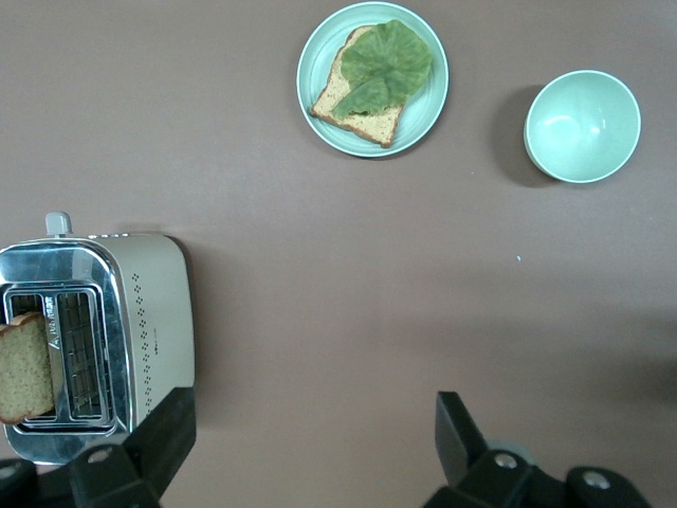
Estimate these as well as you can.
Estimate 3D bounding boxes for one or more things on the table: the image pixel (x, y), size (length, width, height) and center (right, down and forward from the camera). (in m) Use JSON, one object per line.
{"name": "mint green bowl", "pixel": [584, 125], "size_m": [0.131, 0.129, 0.043], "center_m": [0.309, -0.161, 0.526]}

